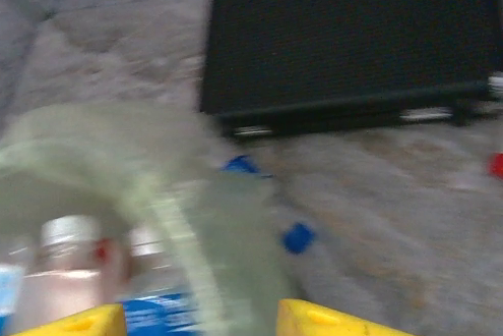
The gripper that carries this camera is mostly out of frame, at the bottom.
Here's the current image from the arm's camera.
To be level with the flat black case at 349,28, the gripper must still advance 13.7 inches.
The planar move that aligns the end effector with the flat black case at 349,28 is 6.0 inches right and 1.3 inches up.
